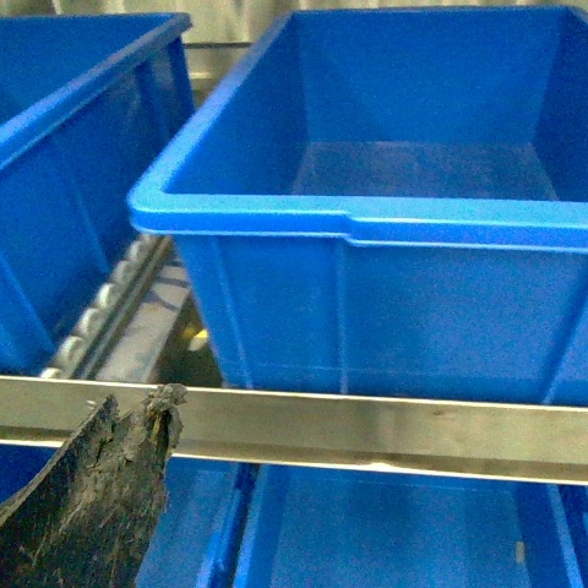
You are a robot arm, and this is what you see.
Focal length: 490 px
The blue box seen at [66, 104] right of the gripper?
Nope
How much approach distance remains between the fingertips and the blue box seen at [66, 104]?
Estimated 32.8 centimetres.
